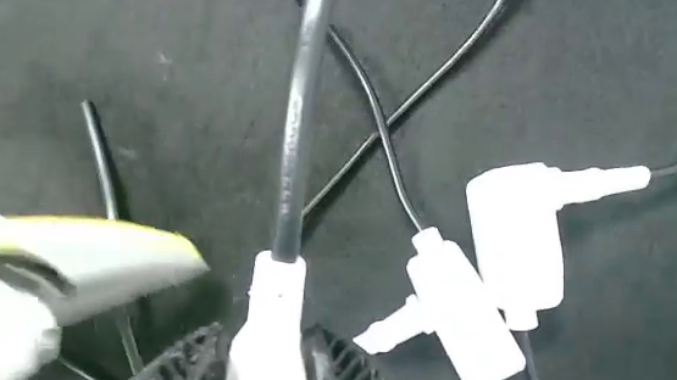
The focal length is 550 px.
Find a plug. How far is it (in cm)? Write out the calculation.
Location: (450, 305)
Edge pixels: (411, 296), (523, 360)
Span in pixels = sqrt((523 - 411)**2 + (360 - 296)**2) = 129 px
Actual span ~ 4.2 cm
Depth = focal length * actual span / span in pixels = 550 * 4.2 / 129 = 17.9 cm
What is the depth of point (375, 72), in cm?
21.9
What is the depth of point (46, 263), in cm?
15.7
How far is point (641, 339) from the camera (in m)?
0.206
